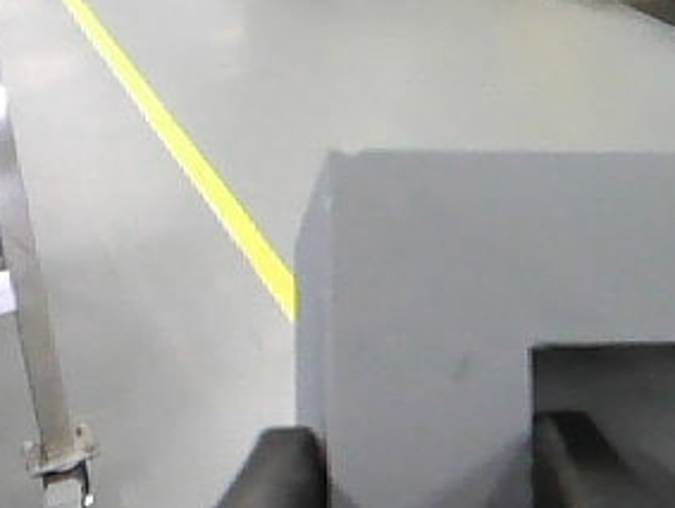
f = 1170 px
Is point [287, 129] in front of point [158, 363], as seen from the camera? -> no
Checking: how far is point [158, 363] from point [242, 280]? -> approx. 0.9 feet
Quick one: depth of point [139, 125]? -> approx. 9.3 feet
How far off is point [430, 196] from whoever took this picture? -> approx. 0.4 feet
